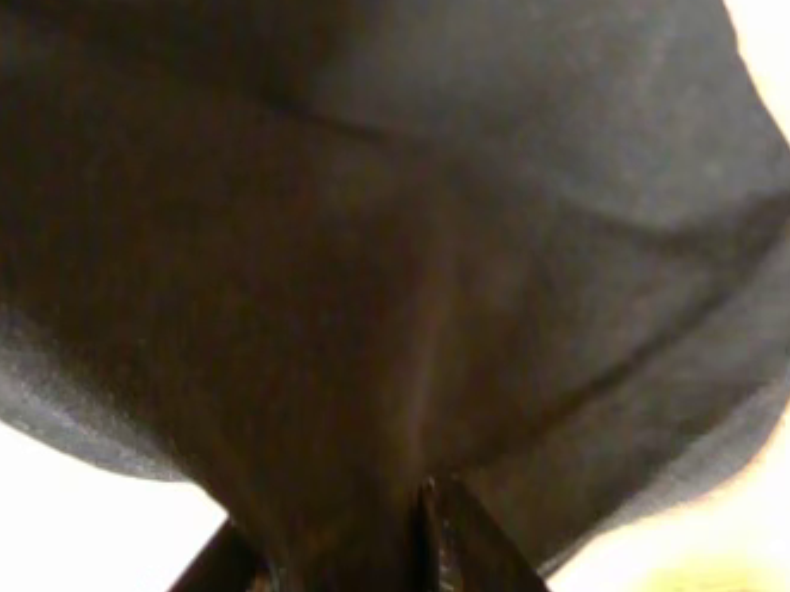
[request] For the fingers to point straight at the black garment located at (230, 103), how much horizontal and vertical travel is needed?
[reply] 1.2 inches to the left / 1.0 inches up
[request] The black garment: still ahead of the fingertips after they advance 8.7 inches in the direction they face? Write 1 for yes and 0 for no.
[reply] 0
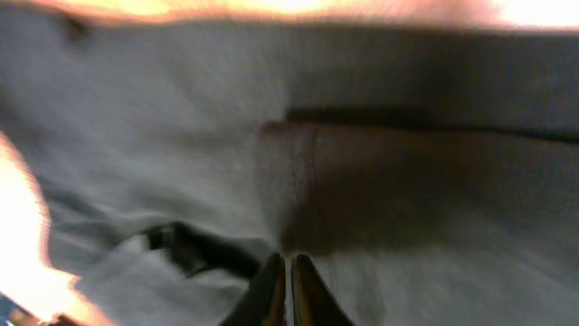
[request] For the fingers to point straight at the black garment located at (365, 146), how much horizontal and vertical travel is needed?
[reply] 1.1 inches to the right / 1.3 inches up
